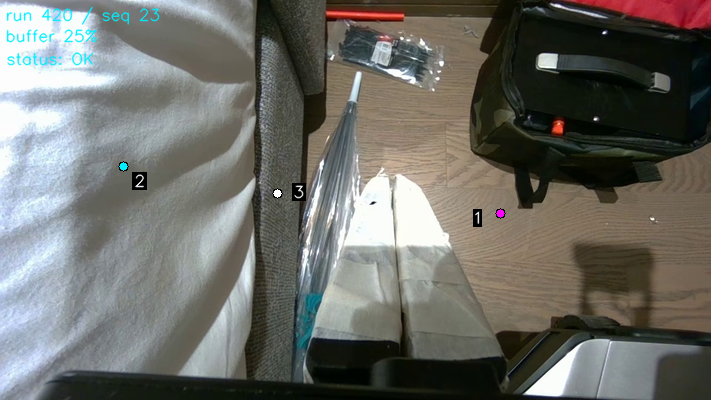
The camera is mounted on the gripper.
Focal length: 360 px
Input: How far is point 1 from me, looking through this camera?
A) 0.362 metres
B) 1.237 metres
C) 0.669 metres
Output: C
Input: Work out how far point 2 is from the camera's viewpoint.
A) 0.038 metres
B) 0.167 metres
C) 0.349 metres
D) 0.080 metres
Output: B
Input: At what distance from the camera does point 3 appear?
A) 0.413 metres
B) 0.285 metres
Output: A
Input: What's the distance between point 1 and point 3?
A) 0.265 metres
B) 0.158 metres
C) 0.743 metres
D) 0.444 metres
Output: D
